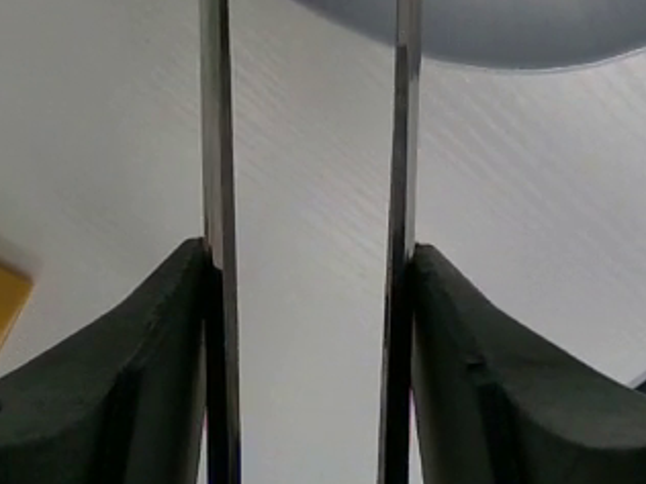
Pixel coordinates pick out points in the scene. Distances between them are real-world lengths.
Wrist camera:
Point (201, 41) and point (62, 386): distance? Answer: 162 millimeters
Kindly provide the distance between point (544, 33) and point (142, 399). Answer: 153 millimeters
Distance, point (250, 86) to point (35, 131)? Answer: 69 millimeters
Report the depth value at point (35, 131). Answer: 245 millimeters
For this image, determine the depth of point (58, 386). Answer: 84 millimeters
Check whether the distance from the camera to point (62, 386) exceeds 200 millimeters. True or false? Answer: false
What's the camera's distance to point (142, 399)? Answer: 85 millimeters
